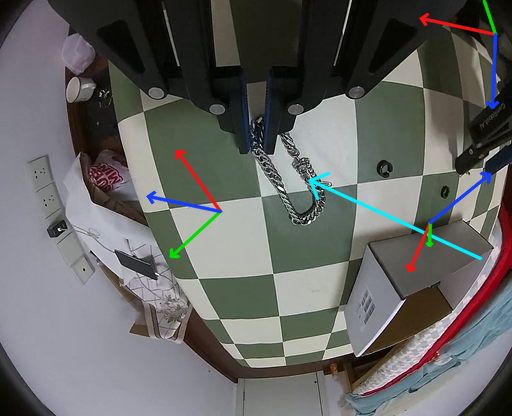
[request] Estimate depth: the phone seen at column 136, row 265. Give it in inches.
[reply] ~19.7 inches
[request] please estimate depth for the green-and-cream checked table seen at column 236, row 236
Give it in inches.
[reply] ~6.3 inches
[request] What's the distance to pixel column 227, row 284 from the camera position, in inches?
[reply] ~7.3 inches
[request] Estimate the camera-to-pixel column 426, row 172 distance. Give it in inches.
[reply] ~5.3 inches
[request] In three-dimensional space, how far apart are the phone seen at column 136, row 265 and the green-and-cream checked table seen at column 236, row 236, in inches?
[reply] ~20.6 inches
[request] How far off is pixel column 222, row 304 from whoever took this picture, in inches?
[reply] ~7.9 inches
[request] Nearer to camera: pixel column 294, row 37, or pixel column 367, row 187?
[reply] pixel column 294, row 37
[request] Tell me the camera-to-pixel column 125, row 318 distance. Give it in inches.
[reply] ~22.7 inches
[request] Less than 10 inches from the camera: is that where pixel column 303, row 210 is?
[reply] yep
